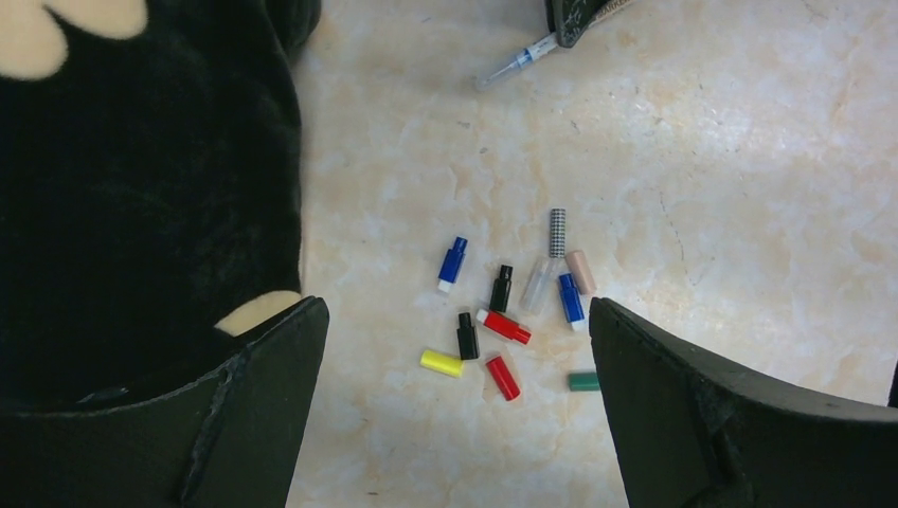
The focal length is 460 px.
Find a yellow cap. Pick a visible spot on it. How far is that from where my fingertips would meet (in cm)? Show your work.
Where the fingertips would meet: at (456, 313), depth ≈ 14.9 cm
Yellow cap: at (437, 362), depth ≈ 33.4 cm
Forward = object depth − fingertip depth = 33.4 − 14.9 = 18.5 cm
Right of the fingertips ≈ -1.4 cm
Down from the fingertips ≈ 6.0 cm
Distance = √(forward² + right² + down²) = √(18.5² + (-1.4)² + 6.0²) = 19.5 cm
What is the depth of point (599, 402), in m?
0.320
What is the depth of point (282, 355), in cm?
11.2
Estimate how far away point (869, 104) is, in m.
0.296
